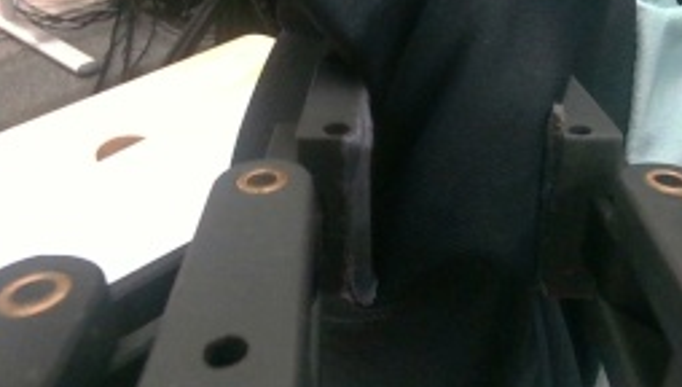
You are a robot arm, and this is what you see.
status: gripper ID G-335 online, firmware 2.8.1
[request] For this photo, is the surface at (138, 71) or the surface at (385, 192) closer to the camera?
[reply] The surface at (385, 192).
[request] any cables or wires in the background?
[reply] Yes, at the top left.
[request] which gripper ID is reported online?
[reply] G-335
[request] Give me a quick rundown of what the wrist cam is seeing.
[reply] Dark gripper linkages with copper-coloured rings at their pivots, dark fabric between the jaws, a bright white panel on the left, and some dark cables behind it.
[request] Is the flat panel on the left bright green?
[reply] No, it's white.
[request] how far behind the surface at (60, 133), depth-wise, is the surface at (81, 60)? Give it in millimeters. A rough figure will do. Write numbers in words.
[reply] One thousand two hundred thirty-one millimetres.
